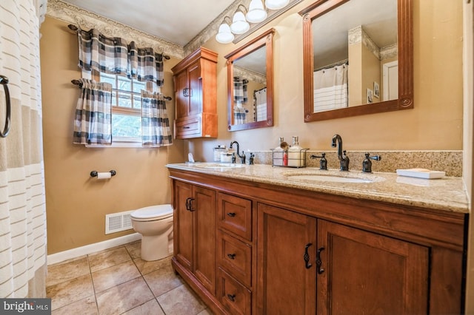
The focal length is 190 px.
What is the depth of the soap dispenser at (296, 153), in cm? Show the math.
Opposite edges: (297, 135), (295, 167)
Real size ≈ 21.8 cm
Apparent size = √((297 − 295)² + (167 − 135)²) = 32 px
Depth = focal length × real size ÷ apparent size = 190 × 21.8 ÷ 32 = 129.4 cm
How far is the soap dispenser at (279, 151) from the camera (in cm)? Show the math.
Opposite edges: (280, 137), (277, 166)
Real size ≈ 21.8 cm
Apparent size = √((280 − 277)² + (166 − 137)²) = 29 px
Depth = focal length × real size ÷ apparent size = 190 × 21.8 ÷ 29 = 142.8 cm
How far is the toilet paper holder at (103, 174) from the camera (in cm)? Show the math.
Opposite edges: (89, 174), (116, 173)
Real size ≈ 28.5 cm
Apparent size = √((116 − 89)² + (174 − 173)²) = 27 px
Depth = focal length × real size ÷ apparent size = 190 × 28.5 ÷ 27 = 200.6 cm
